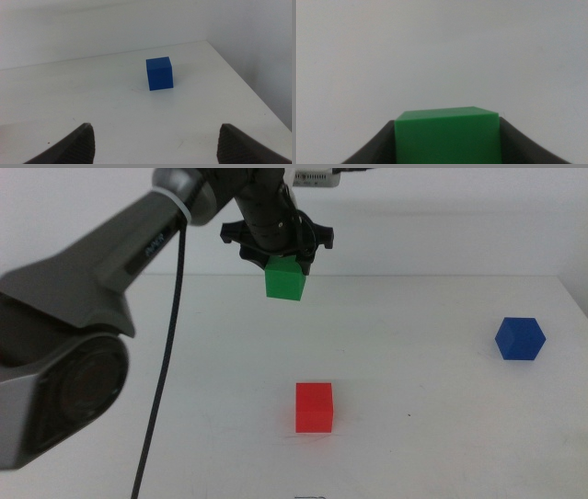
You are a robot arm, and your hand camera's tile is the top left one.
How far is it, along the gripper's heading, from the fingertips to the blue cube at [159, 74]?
11.6 in
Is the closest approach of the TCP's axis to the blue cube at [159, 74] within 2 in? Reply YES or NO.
NO
